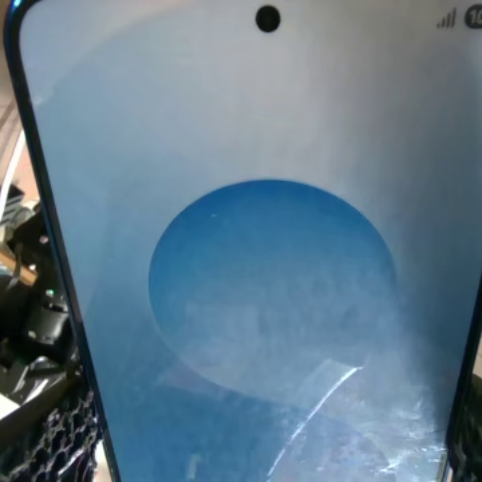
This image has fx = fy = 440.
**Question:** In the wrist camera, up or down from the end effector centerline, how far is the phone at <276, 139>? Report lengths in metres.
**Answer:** up: 0.057 metres

